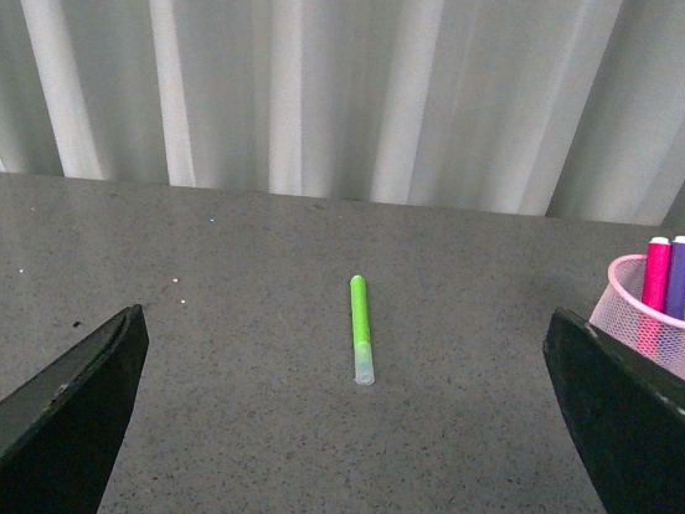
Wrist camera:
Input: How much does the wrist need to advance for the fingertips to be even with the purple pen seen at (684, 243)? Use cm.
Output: About 26.6 centimetres
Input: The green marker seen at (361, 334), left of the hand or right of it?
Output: Right
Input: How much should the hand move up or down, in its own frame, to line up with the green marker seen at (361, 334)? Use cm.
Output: 24.7 centimetres down
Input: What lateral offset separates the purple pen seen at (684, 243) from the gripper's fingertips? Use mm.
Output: 314 millimetres to the right
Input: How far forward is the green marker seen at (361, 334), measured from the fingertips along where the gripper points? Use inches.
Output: About 10.5 inches
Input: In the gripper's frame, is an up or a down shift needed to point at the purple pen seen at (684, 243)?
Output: Down
